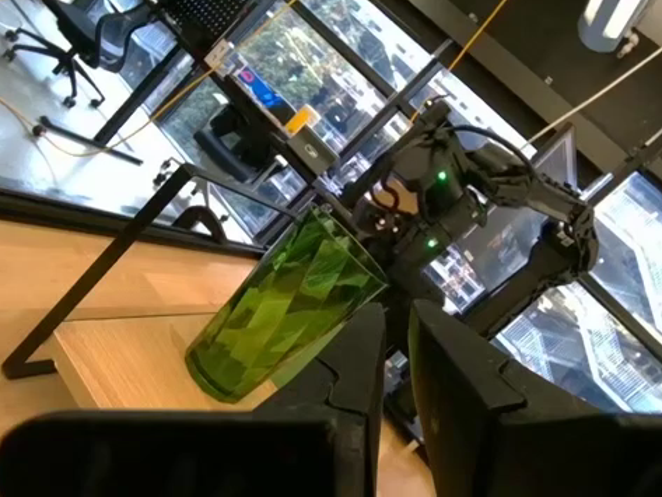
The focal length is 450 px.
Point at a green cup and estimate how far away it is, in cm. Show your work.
Location: (318, 275)
Edges: (205, 391), (356, 239)
Size in the image = sqrt((356 - 205)^2 + (391 - 239)^2) = 214 px
Actual size ≈ 17.0 cm
Depth = focal length * actual size / size in the image = 450 * 17.0 / 214 = 35.7 cm
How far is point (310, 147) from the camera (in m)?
2.201
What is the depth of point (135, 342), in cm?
33.3
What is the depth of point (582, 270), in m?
0.681
